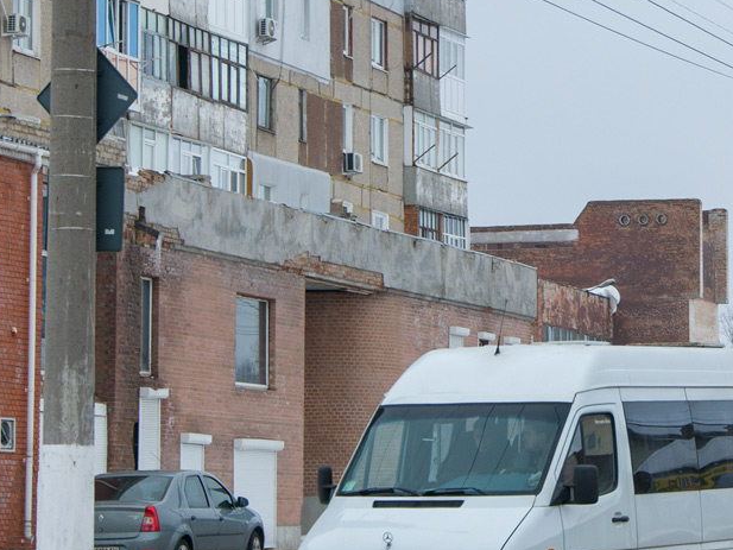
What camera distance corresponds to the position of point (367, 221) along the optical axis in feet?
185

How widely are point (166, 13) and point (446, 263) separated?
368 inches

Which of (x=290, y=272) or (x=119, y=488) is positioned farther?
(x=290, y=272)

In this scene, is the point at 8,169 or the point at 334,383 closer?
the point at 8,169

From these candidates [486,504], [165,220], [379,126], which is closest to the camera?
[486,504]

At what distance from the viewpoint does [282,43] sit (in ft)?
170

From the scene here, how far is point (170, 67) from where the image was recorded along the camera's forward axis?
150 ft

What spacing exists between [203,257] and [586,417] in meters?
21.0

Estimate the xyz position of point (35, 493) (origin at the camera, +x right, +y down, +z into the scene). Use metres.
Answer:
(-4.99, 3.30, 28.19)

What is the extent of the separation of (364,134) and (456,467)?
43604 mm

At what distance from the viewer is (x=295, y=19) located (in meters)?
52.6

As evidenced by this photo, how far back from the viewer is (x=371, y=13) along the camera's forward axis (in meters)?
56.8

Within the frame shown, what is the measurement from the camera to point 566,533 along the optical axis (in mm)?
12963

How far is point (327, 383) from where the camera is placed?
4113 cm

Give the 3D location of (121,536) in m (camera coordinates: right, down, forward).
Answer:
(-3.29, 3.52, 25.12)

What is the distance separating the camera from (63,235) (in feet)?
49.5

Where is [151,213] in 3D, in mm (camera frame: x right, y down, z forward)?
(-3712, -1070, 32193)

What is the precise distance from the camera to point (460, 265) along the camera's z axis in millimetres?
44291

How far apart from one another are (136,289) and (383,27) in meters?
27.0

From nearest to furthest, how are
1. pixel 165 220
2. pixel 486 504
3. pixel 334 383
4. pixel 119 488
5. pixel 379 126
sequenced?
pixel 486 504 → pixel 119 488 → pixel 165 220 → pixel 334 383 → pixel 379 126

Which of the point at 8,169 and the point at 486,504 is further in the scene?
the point at 8,169

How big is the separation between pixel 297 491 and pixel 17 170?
1244 cm

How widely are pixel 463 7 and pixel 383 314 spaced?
22.8 meters
